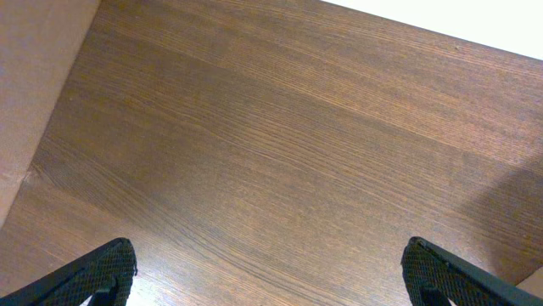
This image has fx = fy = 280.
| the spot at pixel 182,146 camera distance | 42.5 cm |
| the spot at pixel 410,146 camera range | 37.9 cm |
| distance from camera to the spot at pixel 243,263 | 39.3 cm |
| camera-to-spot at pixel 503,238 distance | 35.1 cm |
